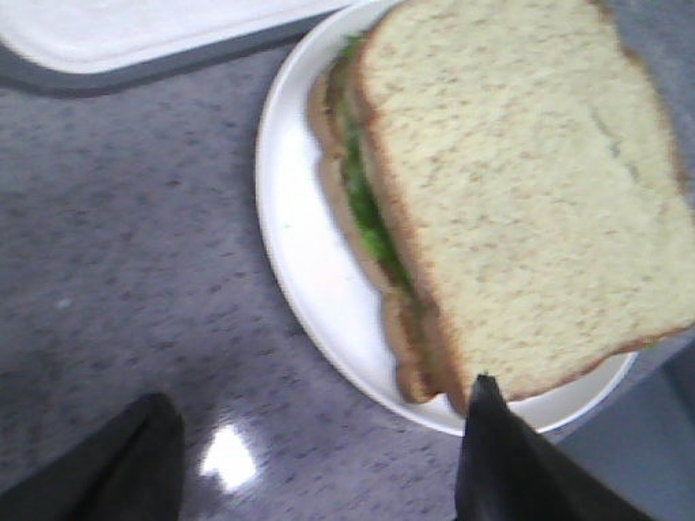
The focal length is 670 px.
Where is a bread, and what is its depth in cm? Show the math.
Location: (522, 170)
Opposite edges: (389, 231), (666, 116)
Size in the image = sqrt((666 - 389)**2 + (231 - 116)**2) = 300 px
Actual size ~ 10.9 cm
Distance = focal length * actual size / size in the image = 670 * 10.9 / 300 = 24.3 cm
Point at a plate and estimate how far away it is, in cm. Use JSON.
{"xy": [332, 299], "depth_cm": 25.5}
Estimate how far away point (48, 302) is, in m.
0.22
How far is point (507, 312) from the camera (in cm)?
22.4
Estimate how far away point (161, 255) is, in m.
0.24
